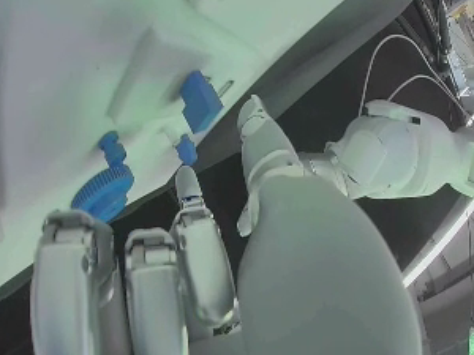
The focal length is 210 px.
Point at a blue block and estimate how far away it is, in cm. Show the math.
Position in the image: (201, 103)
Edge pixels: (183, 110), (215, 92)
Size in the image = √((215 − 183)² + (110 − 92)²) = 37 px
Actual size ≈ 2.3 cm
Distance from the camera = focal length × actual size ÷ size in the image = 210 × 2.3 ÷ 37 = 13.1 cm
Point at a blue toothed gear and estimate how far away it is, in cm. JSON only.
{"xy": [105, 194], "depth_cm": 15.3}
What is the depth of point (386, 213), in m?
0.992
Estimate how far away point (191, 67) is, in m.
0.120
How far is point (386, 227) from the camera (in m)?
1.009
